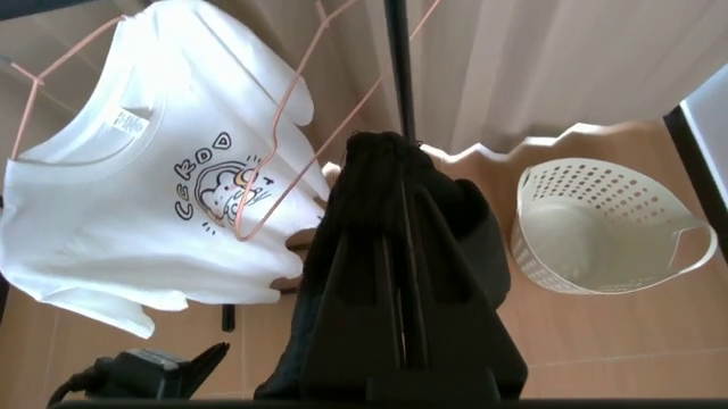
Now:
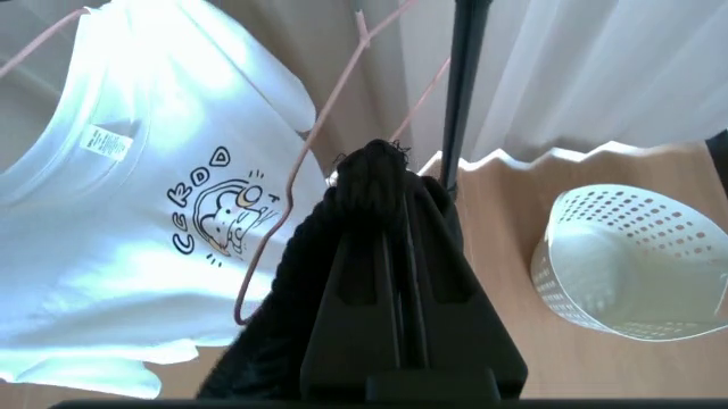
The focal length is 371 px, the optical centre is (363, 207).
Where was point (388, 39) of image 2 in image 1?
[360, 37]
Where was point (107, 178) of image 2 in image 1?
[131, 152]
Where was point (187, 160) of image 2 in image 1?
[193, 141]
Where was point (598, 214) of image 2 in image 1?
[568, 189]
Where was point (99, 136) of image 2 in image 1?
[123, 117]
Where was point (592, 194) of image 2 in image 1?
[558, 169]
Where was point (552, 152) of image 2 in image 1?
[526, 142]
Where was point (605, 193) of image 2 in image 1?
[570, 167]
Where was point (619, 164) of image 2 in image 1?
[586, 143]
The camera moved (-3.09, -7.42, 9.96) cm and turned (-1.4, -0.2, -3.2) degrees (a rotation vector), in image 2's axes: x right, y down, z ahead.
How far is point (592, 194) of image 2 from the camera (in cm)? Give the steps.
Same point in image 1: (558, 169)
Lens distortion: small
Corrected for the turn = (558, 169) rotated by (1.4, 0.2, 3.2) degrees = (562, 171)
Disparity in x = 562 - 592 = -30 px
Pixels from centre = 562 - 363 = 199 px
Depth = (focal length · move right - pixels from centre · move ahead) / disparity = (371 · (-3.09) - 199 · 9.96) / (-30) = (-1146.39 - 1982.04) / (-30) = -3128.43 / (-30) = 104.3 cm
